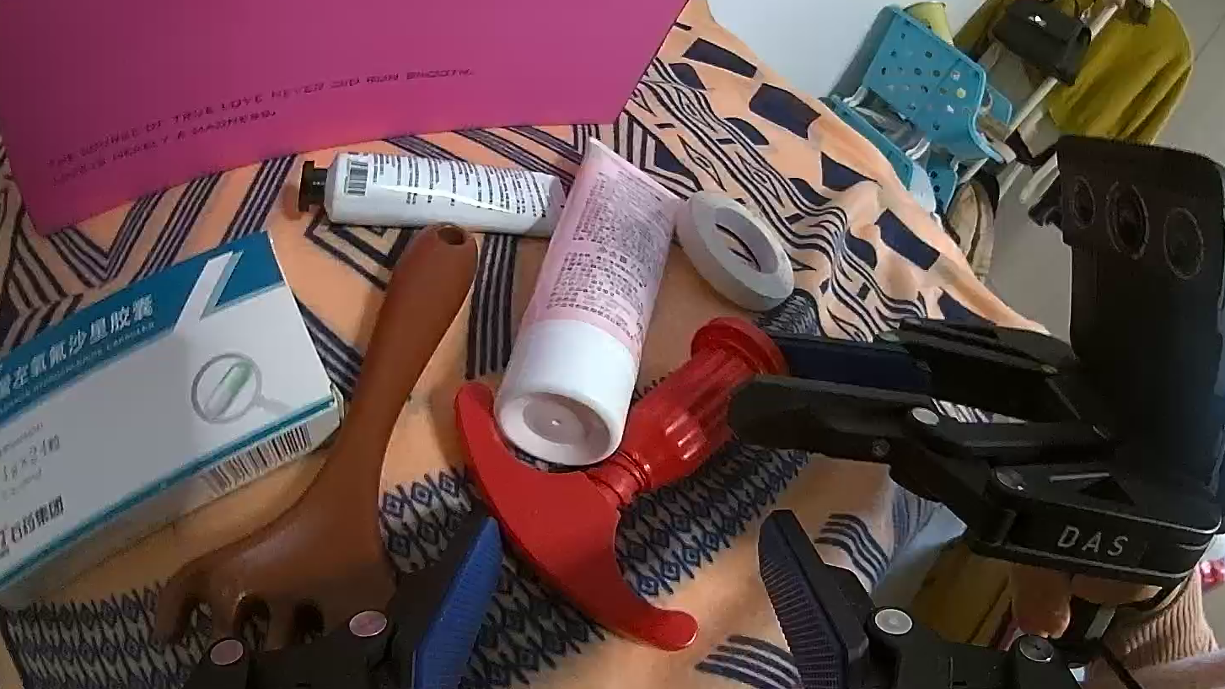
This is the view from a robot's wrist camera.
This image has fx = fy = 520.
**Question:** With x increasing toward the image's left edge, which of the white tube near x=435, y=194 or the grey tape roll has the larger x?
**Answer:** the white tube

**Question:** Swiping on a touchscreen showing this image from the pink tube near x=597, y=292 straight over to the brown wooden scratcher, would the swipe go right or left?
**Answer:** left

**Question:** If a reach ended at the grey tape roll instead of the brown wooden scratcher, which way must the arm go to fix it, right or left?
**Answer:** left

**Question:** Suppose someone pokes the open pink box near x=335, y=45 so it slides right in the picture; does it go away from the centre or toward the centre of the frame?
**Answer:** toward the centre

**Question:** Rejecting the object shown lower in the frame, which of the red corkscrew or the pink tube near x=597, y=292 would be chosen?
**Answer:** the pink tube

